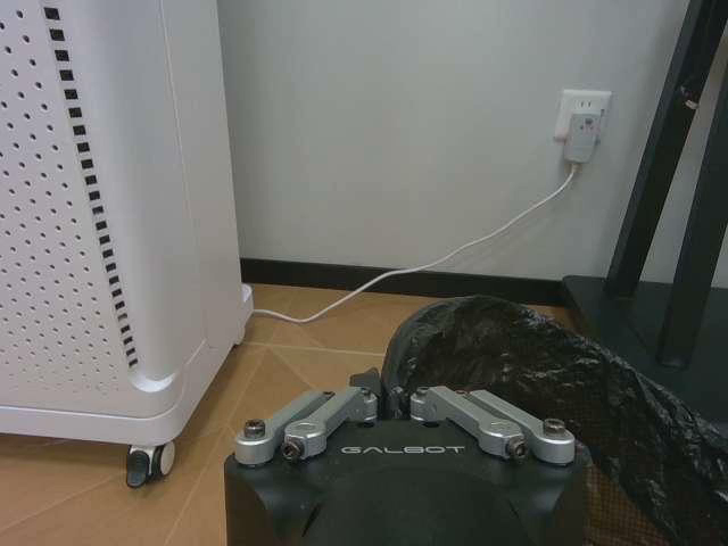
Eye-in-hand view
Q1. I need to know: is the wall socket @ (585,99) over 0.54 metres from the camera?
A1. Yes.

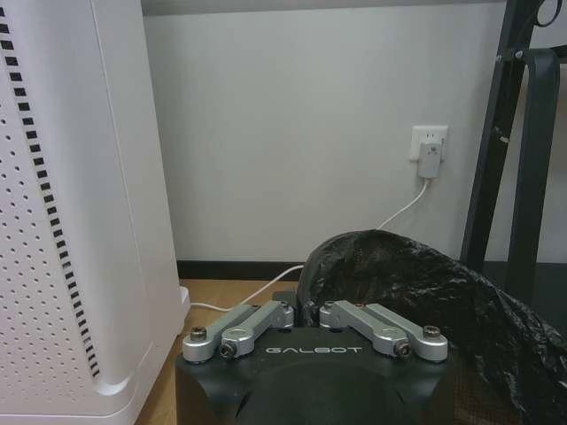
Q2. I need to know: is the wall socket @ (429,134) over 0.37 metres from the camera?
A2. Yes.

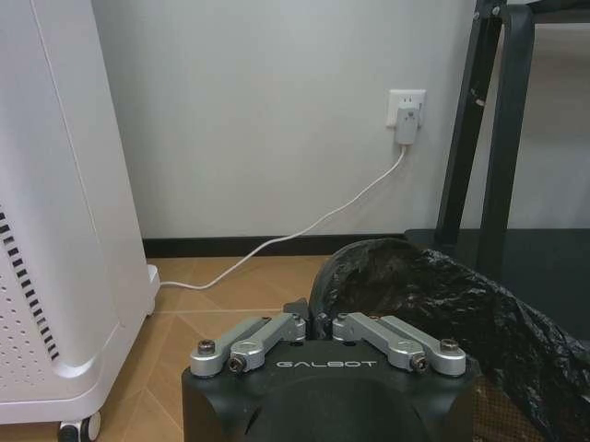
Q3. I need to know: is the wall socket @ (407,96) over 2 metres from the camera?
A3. No.

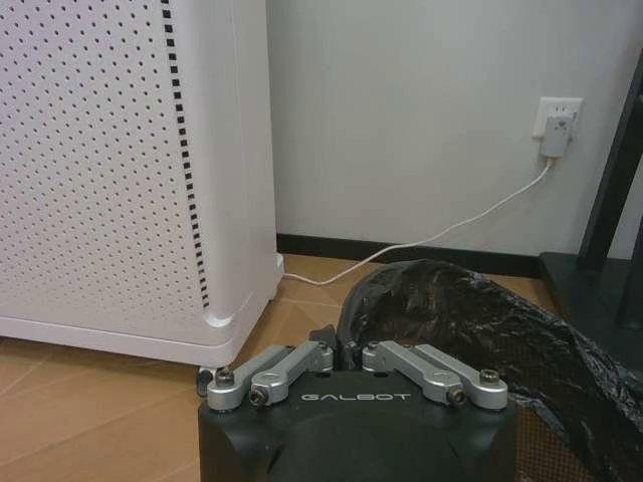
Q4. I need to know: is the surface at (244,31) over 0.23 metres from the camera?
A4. Yes.

